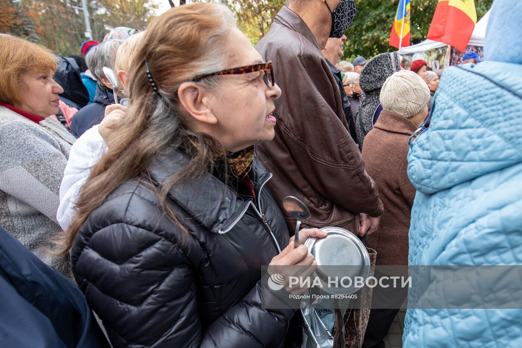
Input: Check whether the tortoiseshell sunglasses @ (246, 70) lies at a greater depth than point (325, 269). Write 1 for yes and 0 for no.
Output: 0
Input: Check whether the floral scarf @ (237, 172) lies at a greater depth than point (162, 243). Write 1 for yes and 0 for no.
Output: 1
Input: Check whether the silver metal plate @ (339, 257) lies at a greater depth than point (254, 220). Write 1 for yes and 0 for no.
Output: 1
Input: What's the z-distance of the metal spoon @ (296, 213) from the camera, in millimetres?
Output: Approx. 887 mm.
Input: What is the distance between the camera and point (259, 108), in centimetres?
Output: Approx. 83.9 cm.
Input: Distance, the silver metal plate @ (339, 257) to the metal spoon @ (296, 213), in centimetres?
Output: Approx. 16.8 cm.
